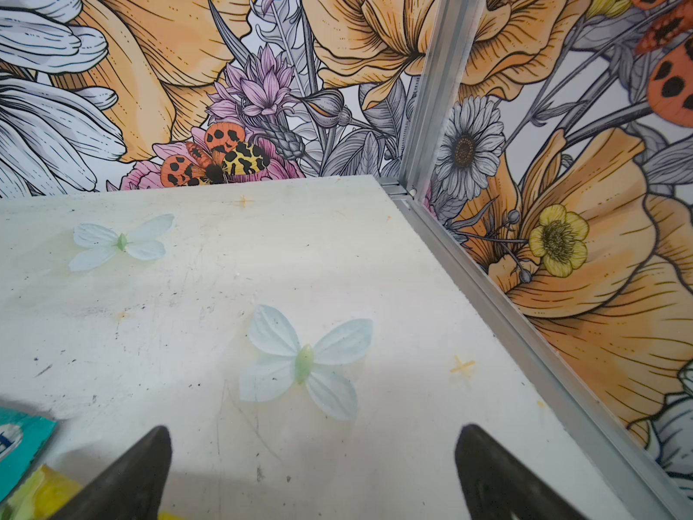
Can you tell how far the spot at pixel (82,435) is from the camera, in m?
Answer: ~0.157 m
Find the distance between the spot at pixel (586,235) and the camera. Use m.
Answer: ~0.288 m
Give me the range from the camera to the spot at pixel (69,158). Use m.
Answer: ~0.335 m
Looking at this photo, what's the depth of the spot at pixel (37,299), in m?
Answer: ~0.222 m
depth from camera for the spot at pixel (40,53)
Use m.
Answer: ~0.277 m
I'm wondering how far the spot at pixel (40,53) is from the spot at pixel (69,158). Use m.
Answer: ~0.104 m
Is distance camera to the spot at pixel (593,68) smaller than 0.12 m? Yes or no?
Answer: no
